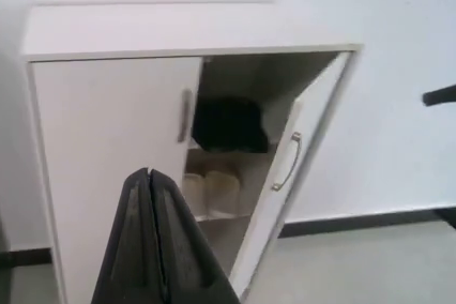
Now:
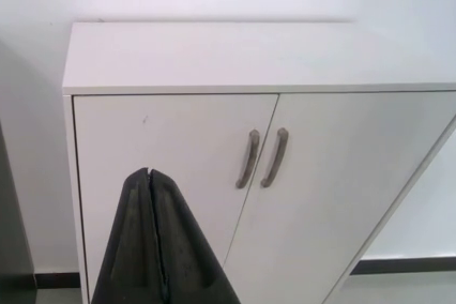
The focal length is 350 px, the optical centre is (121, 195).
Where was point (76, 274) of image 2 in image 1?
[48, 250]
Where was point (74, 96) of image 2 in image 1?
[32, 63]
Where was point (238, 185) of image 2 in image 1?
[178, 139]
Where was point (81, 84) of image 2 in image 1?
[38, 51]
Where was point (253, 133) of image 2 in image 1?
[185, 91]
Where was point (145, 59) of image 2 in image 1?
[92, 33]
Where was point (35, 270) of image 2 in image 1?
[11, 248]
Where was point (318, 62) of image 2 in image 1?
[236, 32]
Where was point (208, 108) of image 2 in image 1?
[145, 70]
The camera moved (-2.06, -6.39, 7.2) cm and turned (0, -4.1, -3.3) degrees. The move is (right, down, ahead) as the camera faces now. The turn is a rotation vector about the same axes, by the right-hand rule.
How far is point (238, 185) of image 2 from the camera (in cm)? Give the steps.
Match in image 1: (178, 139)
Lens distortion: small
With the camera's turn undone = (178, 139) rotated by (0, 4.1, 3.3) degrees = (207, 142)
Parallax in y = 142 - 185 = -43 px
Pixels from centre = 142 - 195 = -53 px
Depth = (focal length × move down - pixels from centre × move ahead) / parallax = (350 × (-6.39) - (-53) × 7.2) / (-43) = (-2236.5 - (-381.6)) / (-43) = -1854.9 / (-43) = 43.1 cm
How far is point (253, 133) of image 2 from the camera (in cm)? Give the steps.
Match in image 1: (185, 91)
Lens distortion: small
With the camera's turn undone = (185, 91) rotated by (0, 4.1, 3.3) degrees = (217, 94)
Parallax in y = 94 - 133 = -39 px
Pixels from centre = 94 - 195 = -101 px
Depth = (focal length × move down - pixels from centre × move ahead) / parallax = (350 × (-6.39) - (-101) × 7.2) / (-39) = (-2236.5 - (-727.2)) / (-39) = -1509.3 / (-39) = 38.7 cm
